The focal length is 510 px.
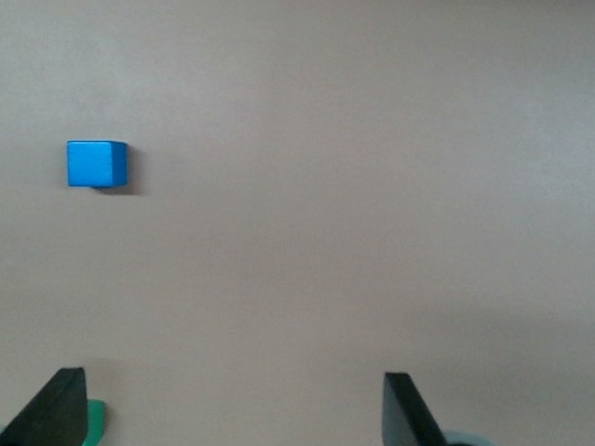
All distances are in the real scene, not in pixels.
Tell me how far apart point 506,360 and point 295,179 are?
0.323 m

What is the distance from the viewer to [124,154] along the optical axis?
566mm

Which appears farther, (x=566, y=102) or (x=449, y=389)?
(x=449, y=389)

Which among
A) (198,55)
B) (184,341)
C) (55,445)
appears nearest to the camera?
(55,445)

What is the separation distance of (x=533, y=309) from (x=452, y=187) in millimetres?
170

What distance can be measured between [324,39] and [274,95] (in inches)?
3.30

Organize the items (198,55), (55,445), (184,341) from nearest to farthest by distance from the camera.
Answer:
(55,445) → (198,55) → (184,341)

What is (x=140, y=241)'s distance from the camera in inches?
23.16

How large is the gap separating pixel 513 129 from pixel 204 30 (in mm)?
367

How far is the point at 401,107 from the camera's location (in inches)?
22.46

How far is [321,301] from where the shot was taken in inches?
23.45

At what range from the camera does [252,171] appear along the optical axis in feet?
1.899

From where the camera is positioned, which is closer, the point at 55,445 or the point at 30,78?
the point at 55,445

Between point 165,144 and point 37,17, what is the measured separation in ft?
0.688

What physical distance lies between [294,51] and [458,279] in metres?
0.322

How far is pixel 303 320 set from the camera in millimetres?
598

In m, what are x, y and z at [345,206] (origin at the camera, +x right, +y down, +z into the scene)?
(0.054, -0.019, 0.583)

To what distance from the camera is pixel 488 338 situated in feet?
1.968

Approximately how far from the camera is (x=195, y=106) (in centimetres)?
57.0

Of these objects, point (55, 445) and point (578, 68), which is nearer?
point (55, 445)

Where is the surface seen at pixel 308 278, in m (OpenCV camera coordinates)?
(0.012, 0.064, 0.593)

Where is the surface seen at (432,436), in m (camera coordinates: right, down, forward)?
(0.031, 0.049, 0.119)

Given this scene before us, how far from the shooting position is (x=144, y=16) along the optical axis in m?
0.559
